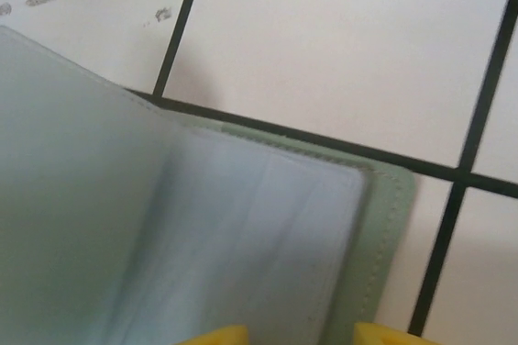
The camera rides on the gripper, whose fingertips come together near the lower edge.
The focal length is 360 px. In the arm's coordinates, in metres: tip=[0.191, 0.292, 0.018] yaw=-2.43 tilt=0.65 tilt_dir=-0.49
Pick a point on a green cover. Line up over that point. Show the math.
Green cover: pixel (381, 219)
Spot straight below the gripper: (305, 339)
Offset right in the picture ≈ 0.022 m
Offset up in the picture ≈ 0.031 m
Picture right, in the arm's axes = (cos(yaw), sin(yaw)) = (cos(-2.43), sin(-2.43)) = (-0.757, -0.653)
Picture up, in the arm's axes = (-sin(yaw), cos(yaw)) = (0.653, -0.757)
Move = offset right × picture right + offset up × picture up = 0.022 × (-0.757, -0.653) + 0.031 × (0.653, -0.757) = (0.004, -0.038) m
Target = tip + move = (0.191, 0.292) + (0.004, -0.038) = (0.195, 0.254) m
Length of the move = √(0.004² + (-0.038)²) = 0.038 m
Lined up before the move (within 0.02 m)? 0.038 ≥ 0.02, so no
